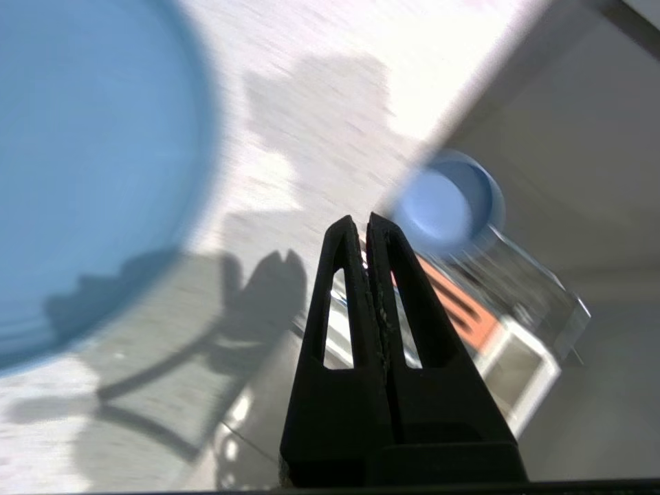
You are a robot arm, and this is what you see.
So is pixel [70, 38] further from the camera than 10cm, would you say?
yes
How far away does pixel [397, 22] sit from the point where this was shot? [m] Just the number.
0.235
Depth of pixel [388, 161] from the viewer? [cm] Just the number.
22.6
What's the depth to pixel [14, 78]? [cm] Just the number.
20.9
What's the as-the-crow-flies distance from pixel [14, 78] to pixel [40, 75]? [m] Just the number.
0.012
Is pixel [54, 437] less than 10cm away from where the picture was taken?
no
